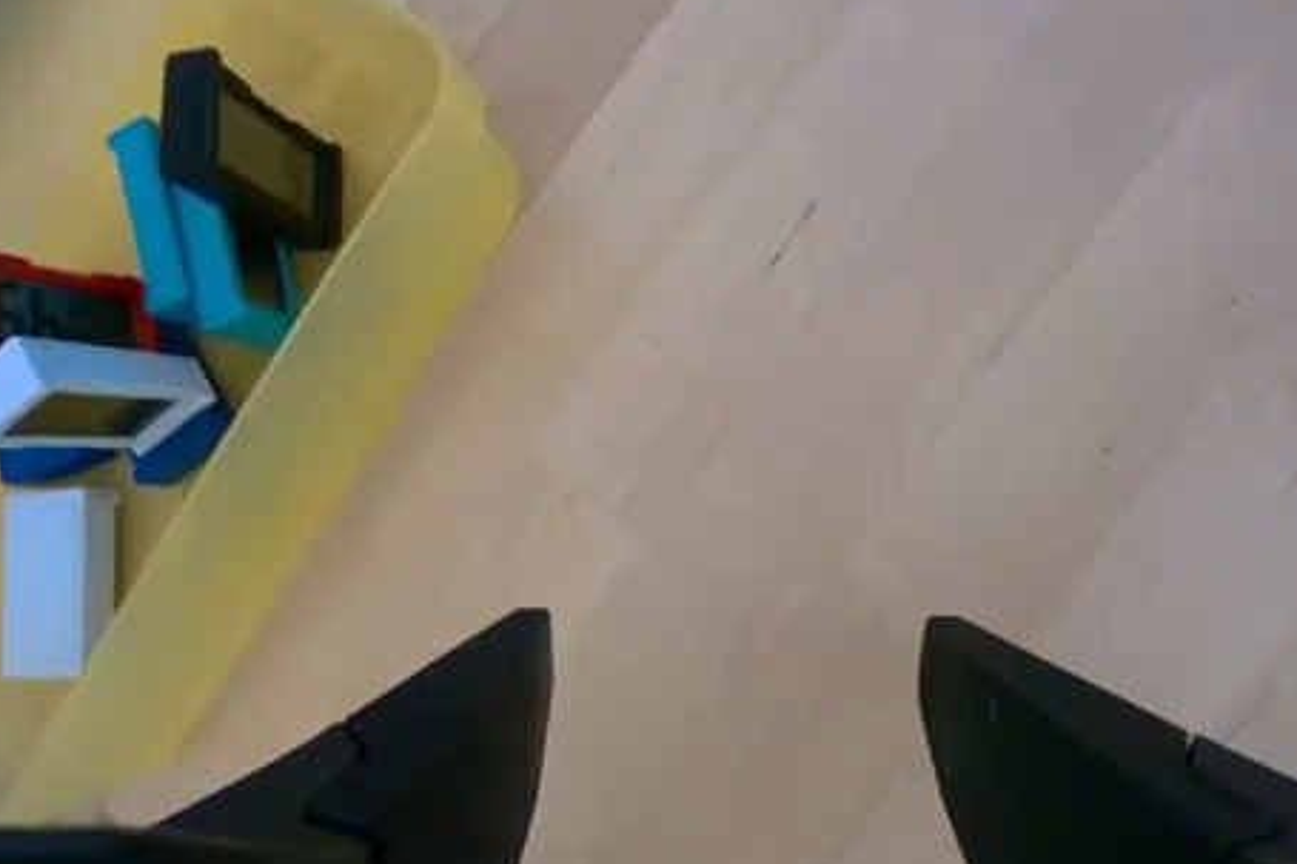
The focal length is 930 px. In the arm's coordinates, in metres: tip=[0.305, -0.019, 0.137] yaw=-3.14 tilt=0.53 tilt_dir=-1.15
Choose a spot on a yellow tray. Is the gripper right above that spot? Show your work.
Yellow tray: at (7, 64)
Going straight down, the gripper lands at: (811, 631)
Offset right in the image: about -0.271 m
Offset up in the image: about 0.194 m
Image right, in the arm's axes = (cos(yaw), sin(yaw)) = (cos(-3.14), sin(-3.14)) = (-1.000, -0.002)
Image up, in the arm's axes = (-sin(yaw), cos(yaw)) = (0.002, -1.000)
Move = offset right * image right + offset up * image up = -0.271 * (-1.000, -0.002) + 0.194 * (0.002, -1.000) = (0.271, -0.193) m
New position = tip + move = (0.305, -0.019) + (0.271, -0.193) = (0.576, -0.212) m
Distance to move = sqrt(0.271^2 + (-0.193)^2) = 0.333 m
Lined up (within 0.02 m)? 0.333 >= 0.02, so no
